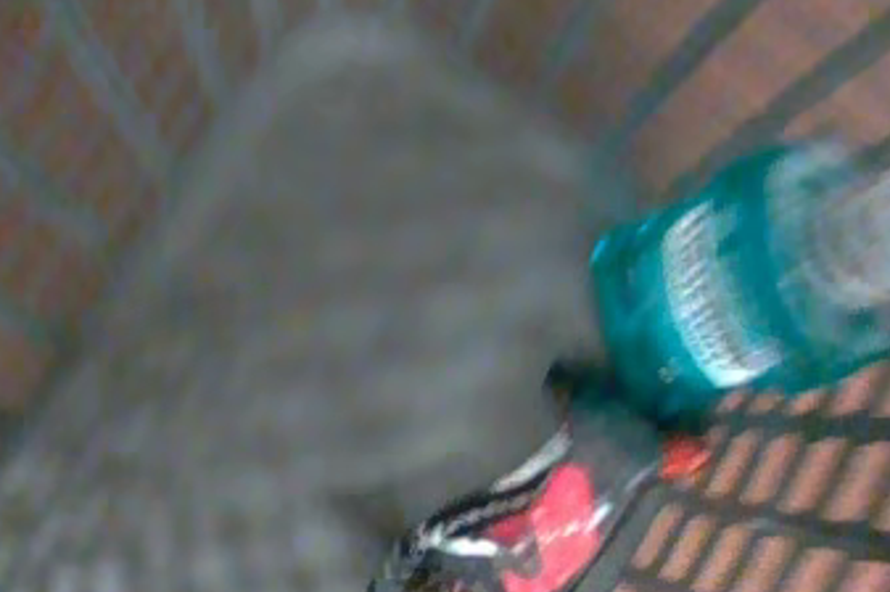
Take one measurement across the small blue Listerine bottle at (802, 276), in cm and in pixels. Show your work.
Actual size ≈ 6.7 cm
Edge pixels: (761, 151), (837, 380)
Size in pixels = √((837 − 761)² + (380 − 151)²) = 241 px
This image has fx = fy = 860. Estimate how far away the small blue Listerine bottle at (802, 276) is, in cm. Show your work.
Depth = focal length × actual size ÷ size in pixels = 860 × 6.7 ÷ 241 = 23.9 cm
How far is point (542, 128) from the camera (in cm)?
35.2
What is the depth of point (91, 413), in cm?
32.9
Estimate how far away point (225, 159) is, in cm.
33.5
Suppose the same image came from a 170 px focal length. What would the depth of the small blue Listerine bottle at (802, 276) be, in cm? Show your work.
Depth = focal length × actual size ÷ size in pixels = 170 × 6.7 ÷ 241 = 4.7 cm
